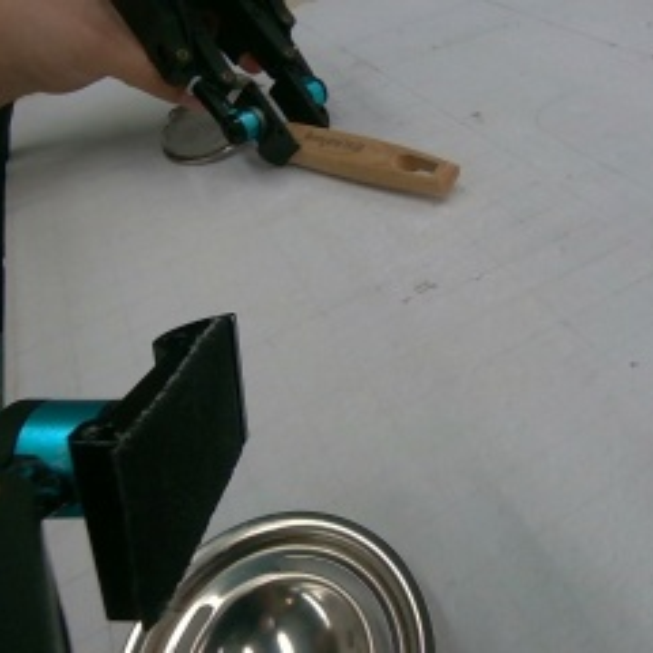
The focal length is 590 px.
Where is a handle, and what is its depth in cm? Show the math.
Pixel: (346, 156)
Opposite edges: (365, 183), (376, 141)
Size in pixels = sqrt((376 - 365)^2 + (183 - 141)^2) = 43 px
Physical size: about 2.1 cm
Distance = focal length * physical size / size in pixels = 590 * 2.1 / 43 = 28.8 cm
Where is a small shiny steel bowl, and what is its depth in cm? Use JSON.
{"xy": [297, 586], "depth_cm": 14.7}
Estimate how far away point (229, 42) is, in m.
0.338
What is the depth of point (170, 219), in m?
0.306
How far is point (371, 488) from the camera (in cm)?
17.5
